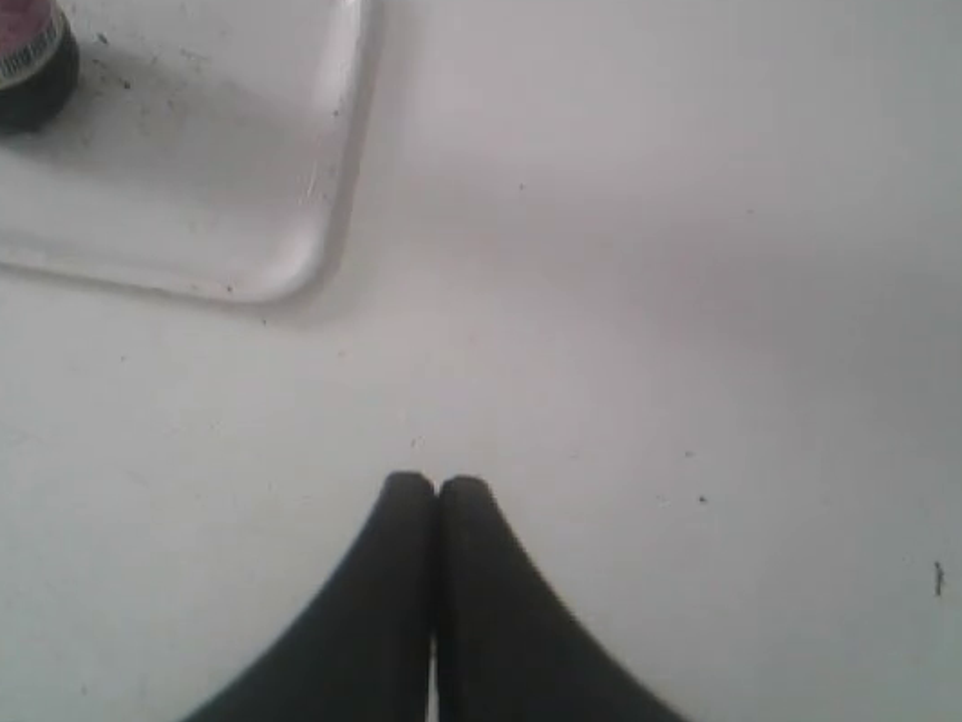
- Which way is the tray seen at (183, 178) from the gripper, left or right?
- left
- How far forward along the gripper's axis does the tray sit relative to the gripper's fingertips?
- 28.4cm
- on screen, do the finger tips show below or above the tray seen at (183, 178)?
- below
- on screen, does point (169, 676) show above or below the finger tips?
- below
